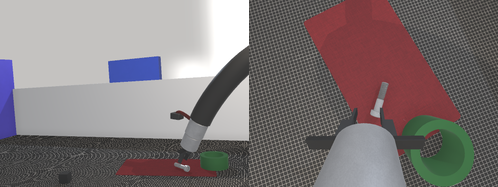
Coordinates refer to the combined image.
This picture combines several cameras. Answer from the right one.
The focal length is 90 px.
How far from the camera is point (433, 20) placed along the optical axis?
8.74 inches

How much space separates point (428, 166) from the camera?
0.544 feet

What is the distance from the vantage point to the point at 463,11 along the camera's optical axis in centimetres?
22.5

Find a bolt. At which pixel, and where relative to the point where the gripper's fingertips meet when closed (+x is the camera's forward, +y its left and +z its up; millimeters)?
(379,100), offset (25, -22, 16)

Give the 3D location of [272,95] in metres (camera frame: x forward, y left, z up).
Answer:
(0.204, 0.232, -0.006)

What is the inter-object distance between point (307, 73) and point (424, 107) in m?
0.283

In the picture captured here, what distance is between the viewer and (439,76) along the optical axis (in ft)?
0.692

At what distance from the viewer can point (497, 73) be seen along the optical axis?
21.3 cm

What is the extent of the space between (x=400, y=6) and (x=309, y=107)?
0.331m

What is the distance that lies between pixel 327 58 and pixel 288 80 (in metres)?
0.103

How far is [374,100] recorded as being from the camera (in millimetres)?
203

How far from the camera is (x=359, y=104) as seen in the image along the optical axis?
202mm

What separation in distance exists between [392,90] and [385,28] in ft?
0.497

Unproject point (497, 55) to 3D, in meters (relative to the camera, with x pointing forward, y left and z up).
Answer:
(0.216, -0.303, 0.093)

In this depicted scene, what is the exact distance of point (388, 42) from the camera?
214 millimetres
